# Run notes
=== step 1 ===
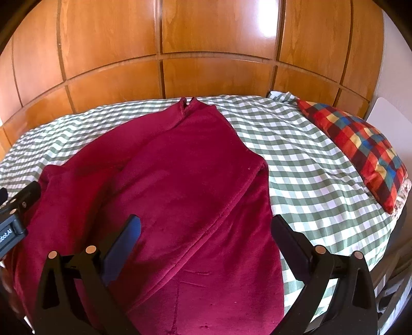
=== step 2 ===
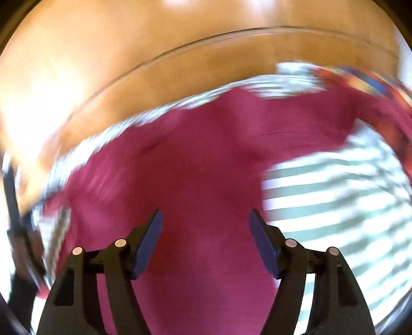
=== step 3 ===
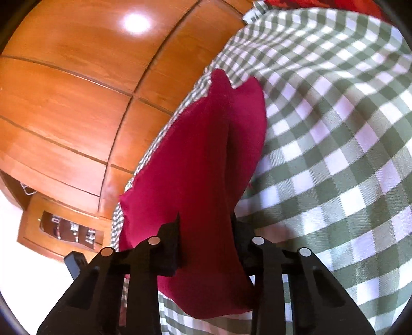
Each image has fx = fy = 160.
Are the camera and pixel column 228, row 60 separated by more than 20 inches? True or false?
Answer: false
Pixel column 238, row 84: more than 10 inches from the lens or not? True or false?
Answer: false
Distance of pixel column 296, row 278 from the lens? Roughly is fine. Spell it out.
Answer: two inches
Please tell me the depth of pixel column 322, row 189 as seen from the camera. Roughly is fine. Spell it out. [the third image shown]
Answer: three inches
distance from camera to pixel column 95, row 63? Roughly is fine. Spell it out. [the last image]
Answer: twelve inches
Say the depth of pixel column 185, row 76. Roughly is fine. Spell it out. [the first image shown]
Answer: eighteen inches
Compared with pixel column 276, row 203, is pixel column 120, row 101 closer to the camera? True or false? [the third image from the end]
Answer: false
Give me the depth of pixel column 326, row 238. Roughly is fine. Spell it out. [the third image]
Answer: three inches
